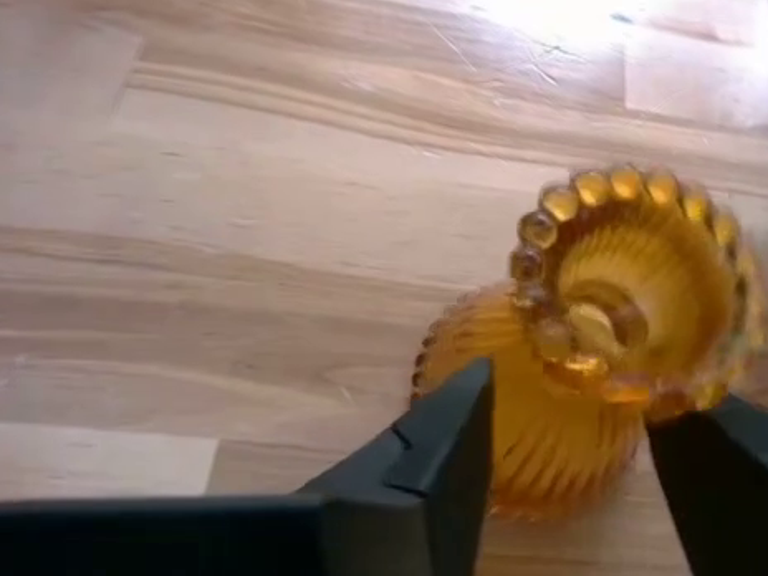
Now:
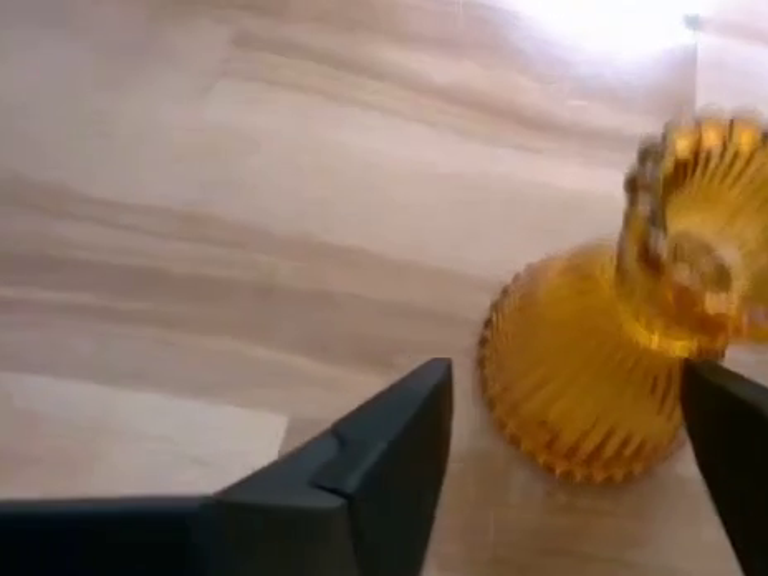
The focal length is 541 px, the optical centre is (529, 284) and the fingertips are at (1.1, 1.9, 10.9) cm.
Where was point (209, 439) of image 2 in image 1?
[134, 469]
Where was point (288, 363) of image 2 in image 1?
[219, 386]
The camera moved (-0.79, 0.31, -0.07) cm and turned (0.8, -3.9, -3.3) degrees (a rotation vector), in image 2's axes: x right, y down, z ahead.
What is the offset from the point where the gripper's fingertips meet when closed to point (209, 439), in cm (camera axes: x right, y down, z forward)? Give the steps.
In image 1: (134, 469)
Lens distortion: small
Corrected for the turn = (134, 469) rotated by (-0.8, 3.9, 3.3) degrees = (177, 448)
Shift in x = 177 - 209 = -32 px
Pixels from centre = 177 - 529 = -352 px
Depth = (focal length * move right - pixels from centre * move ahead) / shift = (541 * (-0.79) - (-352) * (-0.07)) / (-32) = (-427.39 - 24.64) / (-32) = -452.03 / (-32) = 14.1 cm
Right of the camera = (x - centre x) * depth / focal length = (209 - 529) * 14.1 / 541 = -8.3 cm
Down from the camera = (y - centre y) * depth / focal length = (439 - 284) * 14.1 / 541 = 4.0 cm
Offset = (right, down, depth) - fingertips = (-8.3, 4.0, 14.1) - (1.1, 1.9, 10.9) = (-9.4, 2.1, 3.2) cm
Between the fingers? no
